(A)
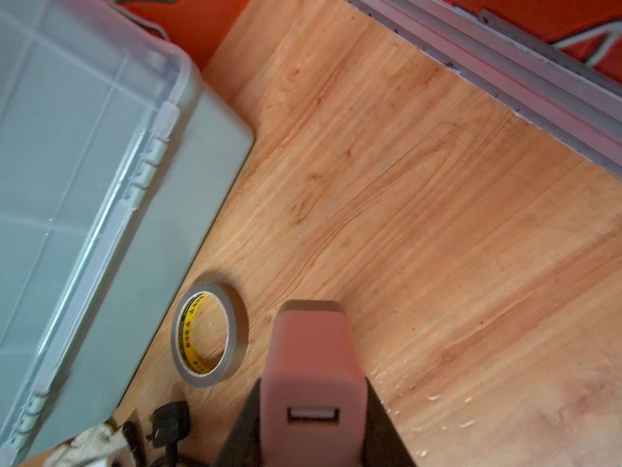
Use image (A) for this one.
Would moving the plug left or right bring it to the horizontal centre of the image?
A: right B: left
A
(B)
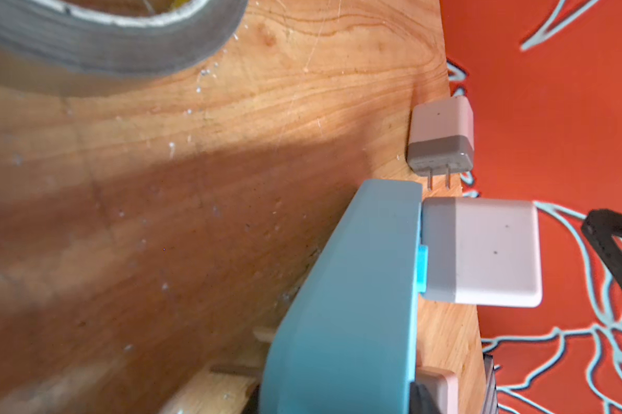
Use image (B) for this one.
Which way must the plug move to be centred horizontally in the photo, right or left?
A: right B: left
B
